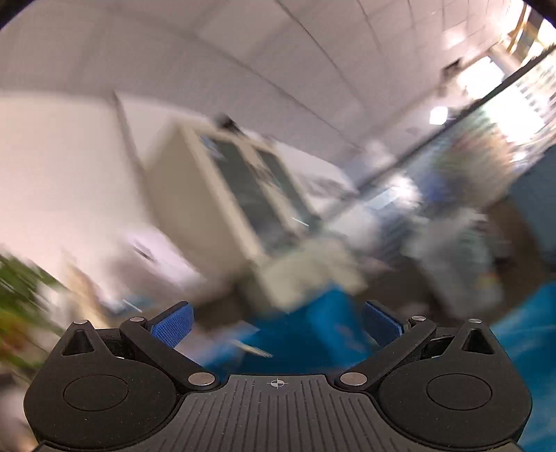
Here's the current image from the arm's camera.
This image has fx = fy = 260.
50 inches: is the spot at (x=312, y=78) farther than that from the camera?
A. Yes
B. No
A
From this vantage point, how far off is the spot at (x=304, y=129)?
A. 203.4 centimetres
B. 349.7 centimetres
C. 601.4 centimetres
B
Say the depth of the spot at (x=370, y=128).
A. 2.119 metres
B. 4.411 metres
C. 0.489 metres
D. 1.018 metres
B
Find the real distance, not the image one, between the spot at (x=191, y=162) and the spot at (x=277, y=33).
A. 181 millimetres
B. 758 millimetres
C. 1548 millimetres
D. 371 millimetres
C
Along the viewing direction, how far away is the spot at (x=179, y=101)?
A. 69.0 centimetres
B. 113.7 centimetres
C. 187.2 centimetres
C
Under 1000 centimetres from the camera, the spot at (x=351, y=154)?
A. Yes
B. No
A
